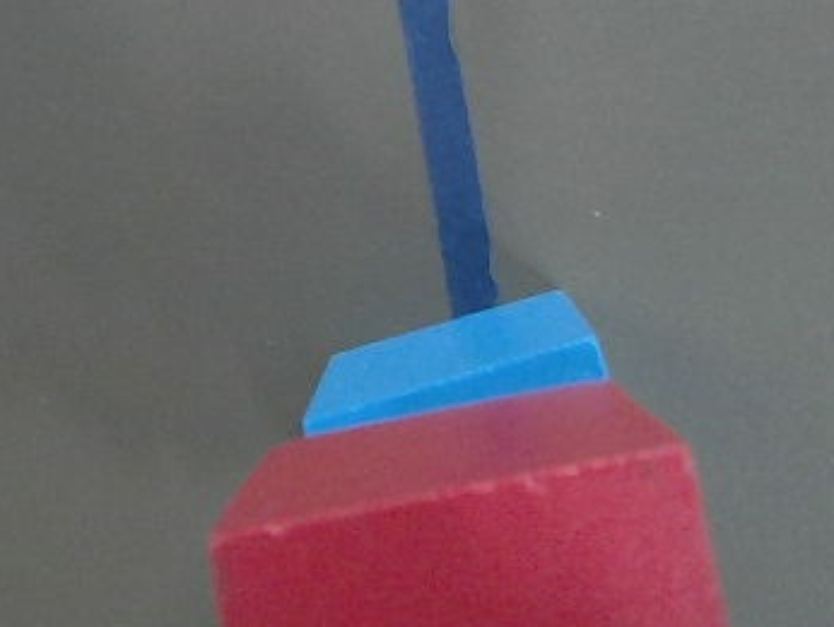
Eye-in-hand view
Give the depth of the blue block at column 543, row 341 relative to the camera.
Close to 180 mm.

